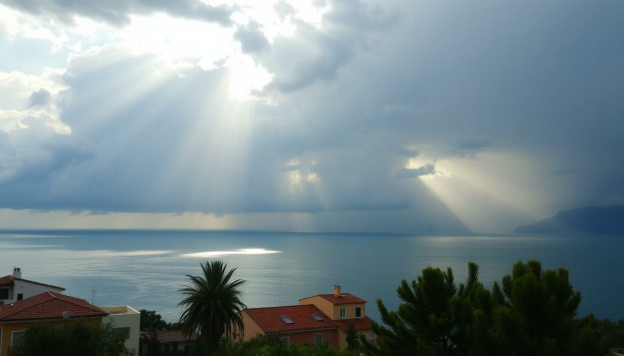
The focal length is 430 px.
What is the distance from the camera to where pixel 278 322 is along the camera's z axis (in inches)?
1432

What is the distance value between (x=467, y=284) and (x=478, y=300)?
240 centimetres

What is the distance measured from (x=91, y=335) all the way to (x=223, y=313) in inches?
547

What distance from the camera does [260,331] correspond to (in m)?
35.7

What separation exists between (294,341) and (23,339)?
75.3 feet

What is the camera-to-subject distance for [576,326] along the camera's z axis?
1043 centimetres

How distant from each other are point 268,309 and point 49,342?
81.9ft

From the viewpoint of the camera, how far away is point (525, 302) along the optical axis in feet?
33.1

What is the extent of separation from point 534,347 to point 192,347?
2836 centimetres

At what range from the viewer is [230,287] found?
30359mm

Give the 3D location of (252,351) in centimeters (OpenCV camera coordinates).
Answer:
(-261, 763, 1908)

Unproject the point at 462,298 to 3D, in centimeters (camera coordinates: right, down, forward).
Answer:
(419, 335, 1205)

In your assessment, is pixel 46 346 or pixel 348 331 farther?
pixel 348 331

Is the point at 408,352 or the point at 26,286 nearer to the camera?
the point at 408,352

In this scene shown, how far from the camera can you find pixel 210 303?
29094 mm

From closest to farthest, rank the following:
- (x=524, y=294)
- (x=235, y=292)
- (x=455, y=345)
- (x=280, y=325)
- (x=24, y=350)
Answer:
(x=524, y=294)
(x=455, y=345)
(x=24, y=350)
(x=235, y=292)
(x=280, y=325)

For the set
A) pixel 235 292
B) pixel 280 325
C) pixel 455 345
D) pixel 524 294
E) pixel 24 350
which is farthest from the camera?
pixel 280 325

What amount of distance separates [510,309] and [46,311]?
21.7m

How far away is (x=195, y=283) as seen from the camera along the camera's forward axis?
98.0ft

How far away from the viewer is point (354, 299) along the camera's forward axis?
4119 cm

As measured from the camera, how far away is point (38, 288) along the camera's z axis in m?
33.3

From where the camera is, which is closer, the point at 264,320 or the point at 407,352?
the point at 407,352

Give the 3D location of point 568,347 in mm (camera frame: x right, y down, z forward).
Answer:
(5854, 3861, 9898)
